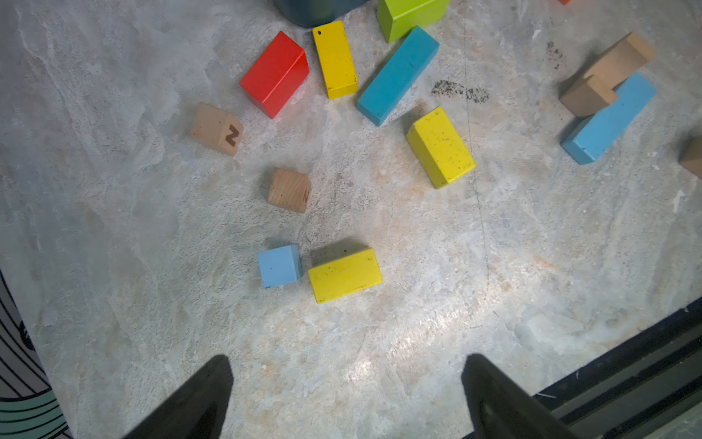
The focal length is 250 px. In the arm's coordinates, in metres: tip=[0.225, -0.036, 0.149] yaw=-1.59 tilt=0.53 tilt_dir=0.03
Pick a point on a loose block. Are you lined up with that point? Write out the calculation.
Loose block: at (344, 275)
Spot straight below the gripper: (351, 295)
Offset right in the picture ≈ -0.005 m
Offset up in the picture ≈ 0.015 m
Picture right, in the arm's axes = (cos(yaw), sin(yaw)) = (cos(-1.59), sin(-1.59)) = (-0.019, -1.000)
Picture up, in the arm's axes = (-sin(yaw), cos(yaw)) = (1.000, -0.019)
Move = offset right × picture right + offset up × picture up = -0.005 × (-0.019, -1.000) + 0.015 × (1.000, -0.019) = (0.015, 0.005) m
Goal = tip + move = (0.225, -0.036) + (0.015, 0.005) = (0.240, -0.031) m
Distance to move = √(0.015² + 0.005²) = 0.016 m
Lined up (within 0.02 m)? 0.016 < 0.02, so yes
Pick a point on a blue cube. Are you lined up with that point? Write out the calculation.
Blue cube: at (280, 266)
Spot straight below the gripper: (351, 295)
Offset right in the picture ≈ -0.058 m
Offset up in the picture ≈ 0.023 m
Picture right, in the arm's axes = (cos(yaw), sin(yaw)) = (cos(-1.59), sin(-1.59)) = (-0.019, -1.000)
Picture up, in the arm's axes = (-sin(yaw), cos(yaw)) = (1.000, -0.019)
Move = offset right × picture right + offset up × picture up = -0.058 × (-0.019, -1.000) + 0.023 × (1.000, -0.019) = (0.024, 0.058) m
Goal = tip + move = (0.225, -0.036) + (0.024, 0.058) = (0.249, 0.022) m
Distance to move = √(0.024² + 0.058²) = 0.063 m
Lined up (within 0.02 m)? 0.063 ≥ 0.02, so no
